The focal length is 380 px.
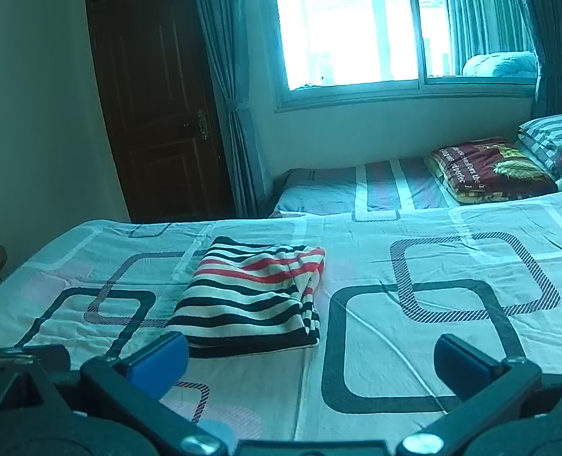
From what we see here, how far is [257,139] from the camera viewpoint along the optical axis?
87.79 inches

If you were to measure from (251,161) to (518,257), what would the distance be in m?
1.77

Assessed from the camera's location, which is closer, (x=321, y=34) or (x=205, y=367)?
(x=205, y=367)

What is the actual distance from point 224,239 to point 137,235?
0.953ft

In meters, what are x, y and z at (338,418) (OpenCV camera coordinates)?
(0.061, 0.214, 0.386)

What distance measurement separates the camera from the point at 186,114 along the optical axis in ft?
7.49

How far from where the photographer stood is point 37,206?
1894mm

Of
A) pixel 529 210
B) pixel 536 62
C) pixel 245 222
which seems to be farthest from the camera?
pixel 536 62

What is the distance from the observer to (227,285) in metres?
0.59

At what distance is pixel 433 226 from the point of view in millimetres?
740

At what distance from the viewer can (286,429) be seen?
385 mm

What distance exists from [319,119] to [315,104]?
0.300ft

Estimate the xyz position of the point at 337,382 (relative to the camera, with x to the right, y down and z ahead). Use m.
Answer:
(0.067, 0.190, 0.437)

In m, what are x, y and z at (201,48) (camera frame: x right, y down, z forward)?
(-0.499, -1.097, 2.098)

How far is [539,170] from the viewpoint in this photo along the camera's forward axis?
1380 millimetres

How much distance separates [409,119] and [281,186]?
0.85 m

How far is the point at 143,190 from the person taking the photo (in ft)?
8.35

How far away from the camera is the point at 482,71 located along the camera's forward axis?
219.5cm

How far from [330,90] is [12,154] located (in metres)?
1.87

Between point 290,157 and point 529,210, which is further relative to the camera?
point 290,157

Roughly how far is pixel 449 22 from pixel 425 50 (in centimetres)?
137.4

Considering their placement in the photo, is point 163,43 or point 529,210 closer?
point 529,210

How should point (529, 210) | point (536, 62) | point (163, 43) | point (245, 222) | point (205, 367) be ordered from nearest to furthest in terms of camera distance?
point (205, 367), point (529, 210), point (245, 222), point (536, 62), point (163, 43)
